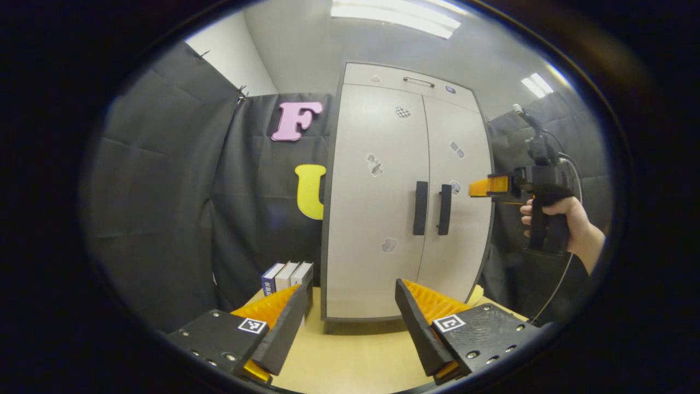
Q1. From this vantage point, how far off is the pale shoe cabinet near (383, 164) (mm)? No need to be exact. Leave out the unit.
A1. 430

Q2. From this vantage point, how far off is point (315, 305) (mm)? No need to be exact. Leave out the unit.
A2. 642

Q3. From this vantage point, how far off is point (345, 195) (mm)? No need to be exact. Leave out the unit.
A3. 428

Q4. From this vantage point, how far off is point (476, 122) (mm)? No need to be exact. Leave out the unit.
A4. 437

Q5. From this vantage point, how far off is point (256, 81) (mm)? No need to be exact. Leave out the unit.
A5. 1455

